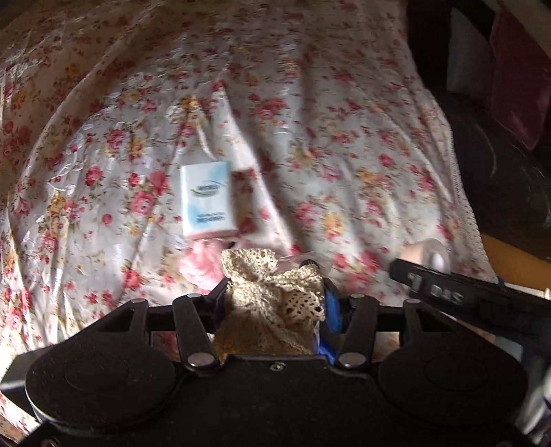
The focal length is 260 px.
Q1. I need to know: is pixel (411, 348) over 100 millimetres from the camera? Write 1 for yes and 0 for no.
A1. 0

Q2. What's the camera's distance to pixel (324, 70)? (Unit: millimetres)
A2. 399 millimetres

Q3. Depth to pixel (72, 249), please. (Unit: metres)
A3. 0.208 metres

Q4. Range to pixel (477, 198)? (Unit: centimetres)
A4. 53.7 centimetres

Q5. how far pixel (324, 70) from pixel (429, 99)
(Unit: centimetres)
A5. 34.8 centimetres

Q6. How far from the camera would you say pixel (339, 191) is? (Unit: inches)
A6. 11.5 inches

